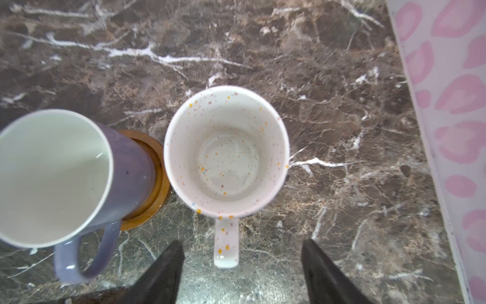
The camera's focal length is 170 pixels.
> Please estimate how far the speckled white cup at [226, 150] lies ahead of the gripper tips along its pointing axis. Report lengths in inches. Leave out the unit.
5.2
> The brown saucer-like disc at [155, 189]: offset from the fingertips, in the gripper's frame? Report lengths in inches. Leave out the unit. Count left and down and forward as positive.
(3.9, 1.6, 4.0)
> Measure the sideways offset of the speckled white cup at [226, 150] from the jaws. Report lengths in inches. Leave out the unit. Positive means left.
0.7
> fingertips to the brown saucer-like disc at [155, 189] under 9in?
yes
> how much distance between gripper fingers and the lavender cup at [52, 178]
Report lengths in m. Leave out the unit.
0.184
